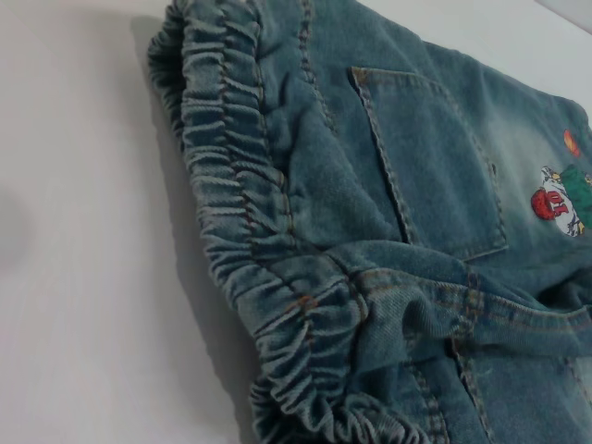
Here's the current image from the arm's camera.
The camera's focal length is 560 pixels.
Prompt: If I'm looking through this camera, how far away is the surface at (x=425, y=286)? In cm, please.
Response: 26.0 cm.

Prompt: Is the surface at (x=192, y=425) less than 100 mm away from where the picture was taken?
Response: No.

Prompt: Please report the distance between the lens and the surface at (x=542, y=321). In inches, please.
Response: 11.9 in.

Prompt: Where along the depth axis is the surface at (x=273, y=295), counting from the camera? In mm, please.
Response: 221 mm.

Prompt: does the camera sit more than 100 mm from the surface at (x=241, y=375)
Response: Yes.

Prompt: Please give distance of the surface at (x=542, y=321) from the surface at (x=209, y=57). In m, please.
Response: 0.218 m.

